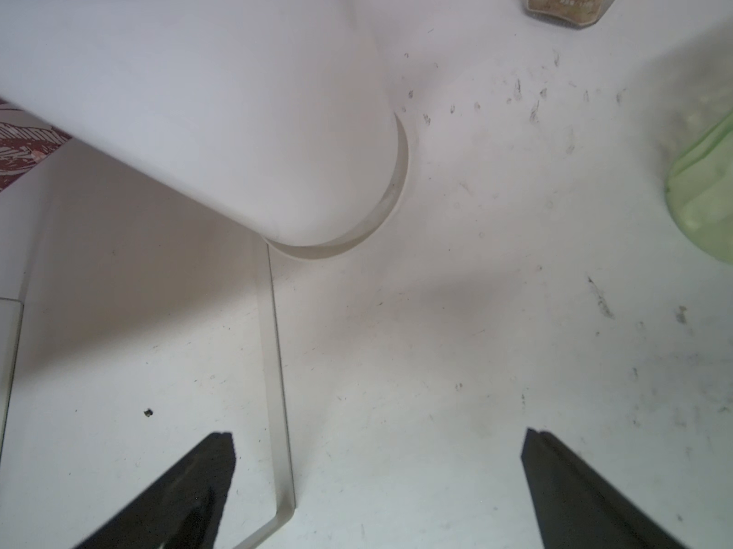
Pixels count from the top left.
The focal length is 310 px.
Does the spot at column 155, row 290 lie farther from the camera than the spot at column 367, row 453? True or false?
=> True.
What's nearer the camera in this picture, the spot at column 106, row 242 or the spot at column 426, row 440?
=> The spot at column 426, row 440.
Camera distance of the spot at column 376, row 454, in mm?
=> 176 mm.
Estimate how far from the lens the spot at column 276, row 363 is. Measure in mm.
=> 210 mm.
Say the depth of the spot at column 450, row 190. Measure in mm.
=> 196 mm.
